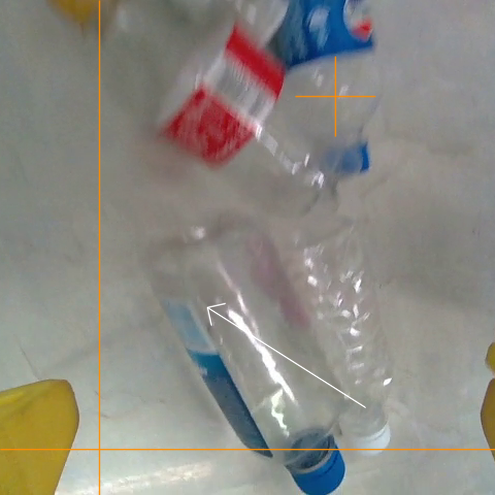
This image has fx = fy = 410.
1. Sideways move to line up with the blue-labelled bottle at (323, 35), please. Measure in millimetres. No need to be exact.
26 millimetres to the right, more or less.
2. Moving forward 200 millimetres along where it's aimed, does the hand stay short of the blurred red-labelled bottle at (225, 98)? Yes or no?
No
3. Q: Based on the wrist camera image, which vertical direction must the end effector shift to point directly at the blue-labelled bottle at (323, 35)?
In the picture, up.
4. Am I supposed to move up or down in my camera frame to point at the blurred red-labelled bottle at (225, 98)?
Shift up.
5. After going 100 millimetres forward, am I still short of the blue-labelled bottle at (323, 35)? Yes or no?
Yes
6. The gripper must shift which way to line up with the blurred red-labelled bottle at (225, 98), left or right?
Looks like left.
